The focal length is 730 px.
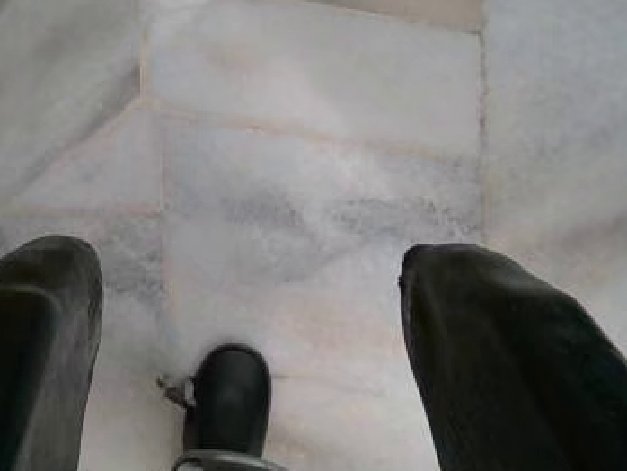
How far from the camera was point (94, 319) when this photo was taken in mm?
96

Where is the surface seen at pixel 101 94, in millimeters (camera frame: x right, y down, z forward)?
(-197, -131, 658)

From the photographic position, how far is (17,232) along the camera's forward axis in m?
0.65

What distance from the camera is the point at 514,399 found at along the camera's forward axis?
0.07 metres

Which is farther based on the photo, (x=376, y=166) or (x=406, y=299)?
(x=376, y=166)

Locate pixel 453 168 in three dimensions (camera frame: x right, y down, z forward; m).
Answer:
(0.127, -0.062, 0.690)

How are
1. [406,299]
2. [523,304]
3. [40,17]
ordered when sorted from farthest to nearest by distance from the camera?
[40,17], [406,299], [523,304]

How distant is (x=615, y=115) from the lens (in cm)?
71.4

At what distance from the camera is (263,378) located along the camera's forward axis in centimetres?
65.2

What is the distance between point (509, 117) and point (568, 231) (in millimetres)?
117

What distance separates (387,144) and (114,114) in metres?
0.26

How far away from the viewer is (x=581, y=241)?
2.304ft

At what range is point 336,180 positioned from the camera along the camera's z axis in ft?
2.22

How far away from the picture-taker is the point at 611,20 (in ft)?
2.35

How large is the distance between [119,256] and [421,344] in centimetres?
59.2

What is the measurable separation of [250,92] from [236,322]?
213 millimetres

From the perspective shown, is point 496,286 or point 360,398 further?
point 360,398

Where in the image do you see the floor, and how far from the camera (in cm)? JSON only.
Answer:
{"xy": [362, 63], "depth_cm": 68.1}
